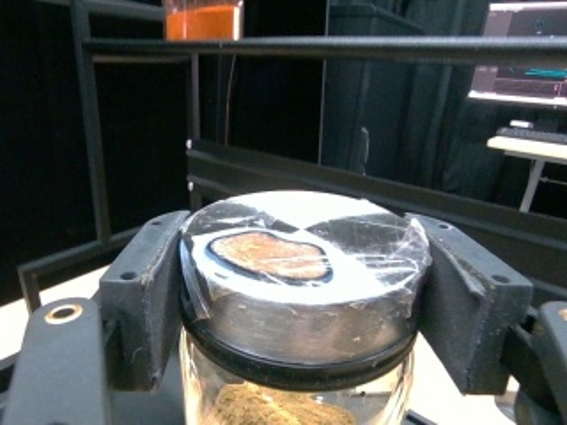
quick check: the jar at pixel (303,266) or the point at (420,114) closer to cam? The jar at pixel (303,266) is in front.
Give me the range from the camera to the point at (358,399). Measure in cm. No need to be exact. Around 8 cm.
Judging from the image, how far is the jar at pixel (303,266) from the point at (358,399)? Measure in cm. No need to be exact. It's about 3 cm.
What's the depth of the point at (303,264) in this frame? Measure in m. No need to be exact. It's roughly 0.08 m from the lens.
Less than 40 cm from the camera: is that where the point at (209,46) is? Yes.
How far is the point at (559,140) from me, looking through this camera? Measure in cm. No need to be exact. 140 cm from the camera.
